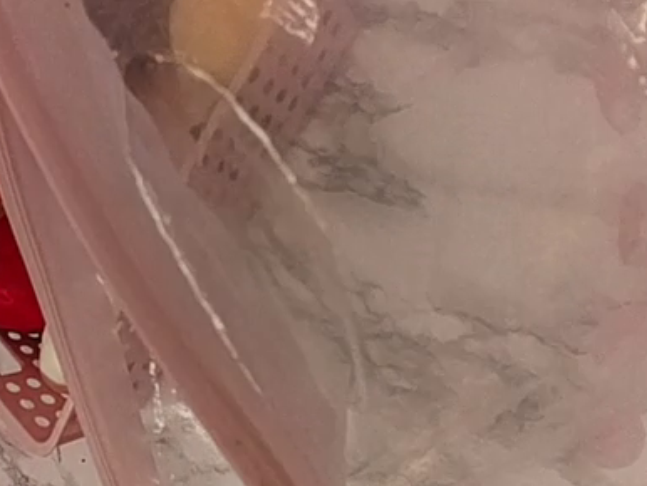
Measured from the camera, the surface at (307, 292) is 30.3 centimetres away.
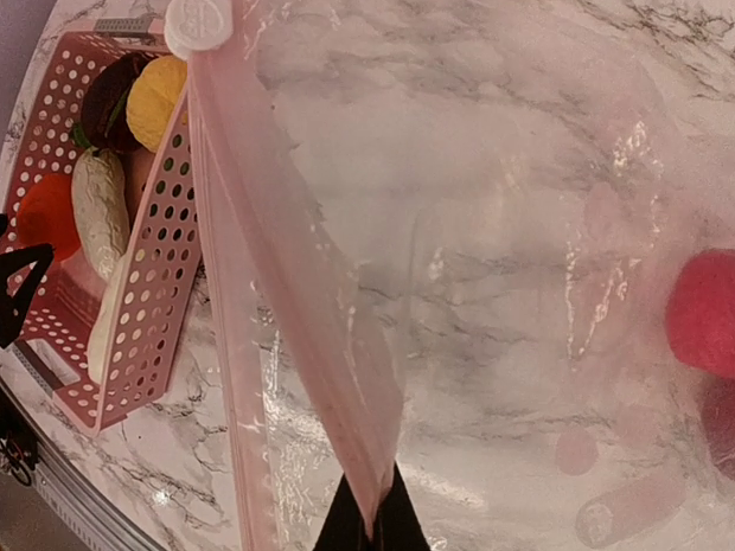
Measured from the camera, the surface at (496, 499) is 24.0 centimetres away.
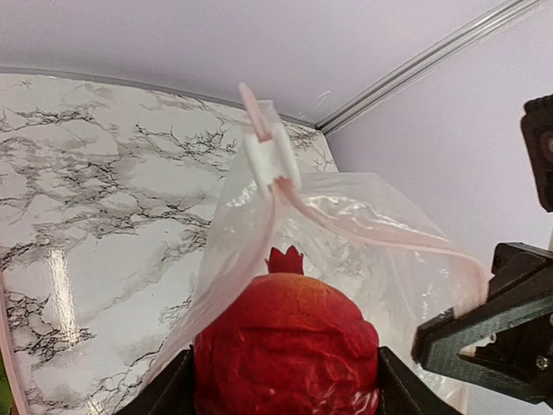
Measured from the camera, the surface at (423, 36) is 47.4 centimetres away.
